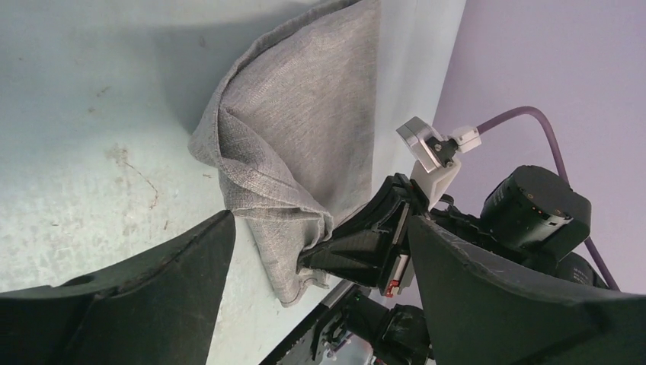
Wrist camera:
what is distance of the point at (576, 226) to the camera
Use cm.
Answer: 25.1 cm.
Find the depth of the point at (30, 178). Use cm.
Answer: 12.6 cm.
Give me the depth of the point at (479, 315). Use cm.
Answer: 8.3 cm.
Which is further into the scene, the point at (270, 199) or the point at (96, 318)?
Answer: The point at (270, 199).
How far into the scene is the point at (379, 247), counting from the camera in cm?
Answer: 30.5 cm.
